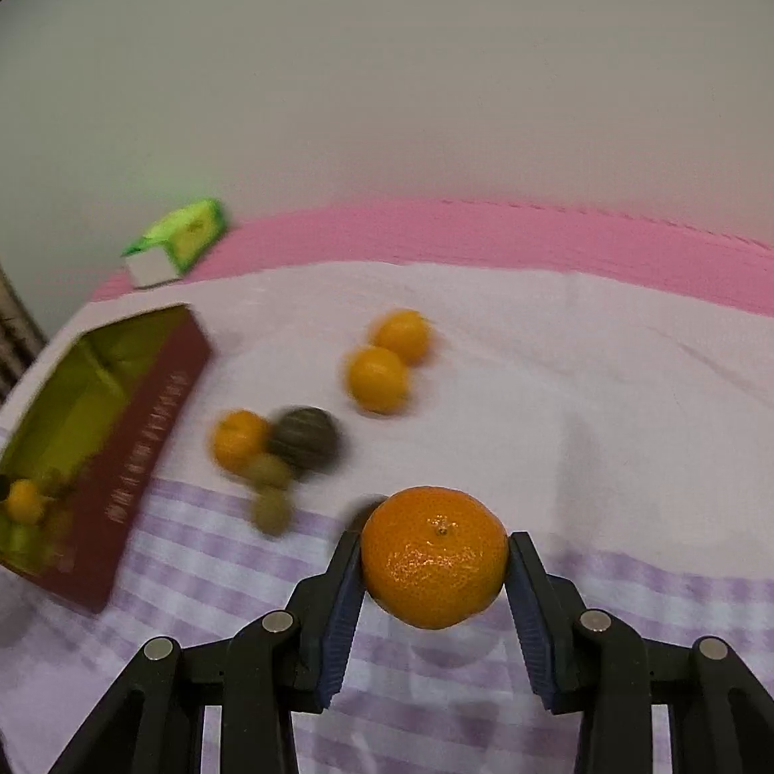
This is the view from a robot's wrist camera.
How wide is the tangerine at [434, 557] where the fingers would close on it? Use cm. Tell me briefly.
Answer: Around 3.9 cm, I'd say.
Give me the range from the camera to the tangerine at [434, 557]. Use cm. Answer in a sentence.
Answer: I'd say 10.0 cm.
